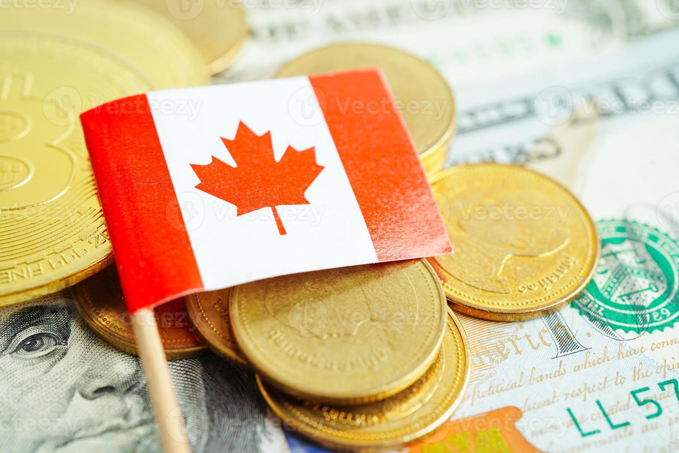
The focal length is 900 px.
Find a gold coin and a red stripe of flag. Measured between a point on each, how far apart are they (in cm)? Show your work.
Gold coin: pixel (342, 328), depth ≈ 9.0 cm
Red stripe of flag: pixel (141, 204), depth ≈ 9.1 cm
Offset across the image ≈ 2.4 cm
Depth offset = 9.1 - 9.0 = 0.1 cm
Total distance = √(offset across the image² + depth offset²) = √(2.4² + 0.1²) = 2.4 cm
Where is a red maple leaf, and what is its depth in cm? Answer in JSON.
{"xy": [258, 174], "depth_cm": 9.4}
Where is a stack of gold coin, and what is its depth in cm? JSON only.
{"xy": [405, 88], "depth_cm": 11.4}
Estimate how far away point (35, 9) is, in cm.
12.2
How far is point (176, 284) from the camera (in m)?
0.09
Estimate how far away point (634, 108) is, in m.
0.12
